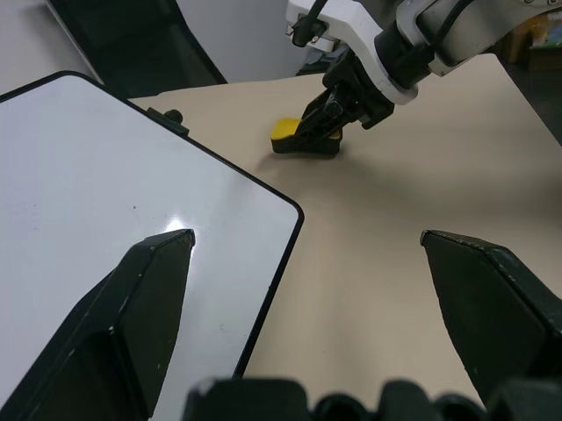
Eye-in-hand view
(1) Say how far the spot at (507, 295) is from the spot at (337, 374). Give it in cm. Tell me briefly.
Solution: The 3D distance between the spot at (507, 295) and the spot at (337, 374) comes to 12 centimetres.
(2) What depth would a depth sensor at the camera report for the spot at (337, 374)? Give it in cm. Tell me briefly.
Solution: The distance from the camera to the spot at (337, 374) is 17 centimetres.
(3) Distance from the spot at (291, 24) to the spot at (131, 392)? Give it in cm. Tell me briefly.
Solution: Between the spot at (131, 392) and the spot at (291, 24), the distance is 25 centimetres.
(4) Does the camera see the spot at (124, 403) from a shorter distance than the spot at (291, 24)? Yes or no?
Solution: Yes.
